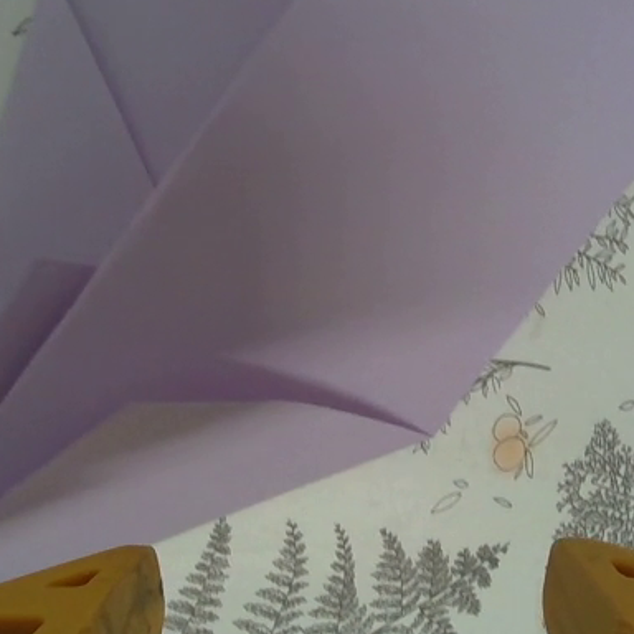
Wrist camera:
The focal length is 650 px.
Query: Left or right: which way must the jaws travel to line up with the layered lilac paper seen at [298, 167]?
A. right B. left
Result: B.
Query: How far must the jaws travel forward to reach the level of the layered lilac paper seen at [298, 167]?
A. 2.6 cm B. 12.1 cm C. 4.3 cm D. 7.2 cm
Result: D.
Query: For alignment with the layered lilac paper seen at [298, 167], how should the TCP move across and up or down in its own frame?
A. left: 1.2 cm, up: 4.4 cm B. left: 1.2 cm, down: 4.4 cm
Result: A.
